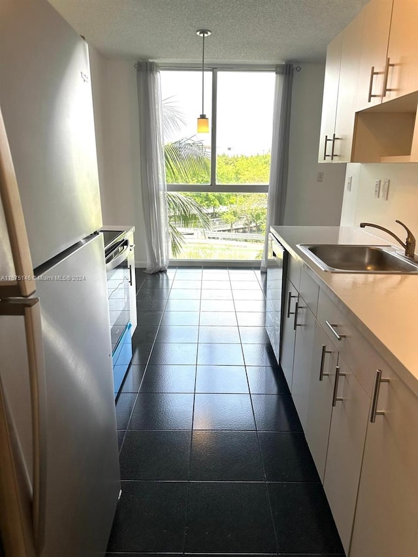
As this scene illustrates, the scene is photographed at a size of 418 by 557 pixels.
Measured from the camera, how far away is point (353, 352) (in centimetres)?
131

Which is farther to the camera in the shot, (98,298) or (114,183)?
(114,183)

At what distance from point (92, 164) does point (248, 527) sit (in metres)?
1.47

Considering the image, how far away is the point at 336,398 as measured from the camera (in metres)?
1.44

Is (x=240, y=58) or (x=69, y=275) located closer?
(x=69, y=275)

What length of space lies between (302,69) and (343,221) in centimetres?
256

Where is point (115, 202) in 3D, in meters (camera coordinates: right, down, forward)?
(-1.23, -1.00, 5.27)

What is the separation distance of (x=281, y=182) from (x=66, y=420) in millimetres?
4484

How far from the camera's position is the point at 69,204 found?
1.06 m

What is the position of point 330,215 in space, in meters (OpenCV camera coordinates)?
(1.61, -0.84, 5.27)

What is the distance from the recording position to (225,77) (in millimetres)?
4992

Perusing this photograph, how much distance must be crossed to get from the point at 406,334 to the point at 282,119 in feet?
14.2

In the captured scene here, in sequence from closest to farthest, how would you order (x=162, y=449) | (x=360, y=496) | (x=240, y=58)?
1. (x=360, y=496)
2. (x=162, y=449)
3. (x=240, y=58)

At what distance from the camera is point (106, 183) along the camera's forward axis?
193 inches

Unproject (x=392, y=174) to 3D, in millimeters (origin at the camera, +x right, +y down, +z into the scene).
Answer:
(1108, -626, 2398)

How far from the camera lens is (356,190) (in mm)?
2990

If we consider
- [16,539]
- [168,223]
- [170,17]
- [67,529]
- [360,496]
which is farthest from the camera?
[168,223]

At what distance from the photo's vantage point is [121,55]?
460cm

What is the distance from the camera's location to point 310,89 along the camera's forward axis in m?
4.90

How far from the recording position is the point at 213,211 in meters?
5.42

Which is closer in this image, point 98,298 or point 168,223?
point 98,298

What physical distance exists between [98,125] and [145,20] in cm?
147

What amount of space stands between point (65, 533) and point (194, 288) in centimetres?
360
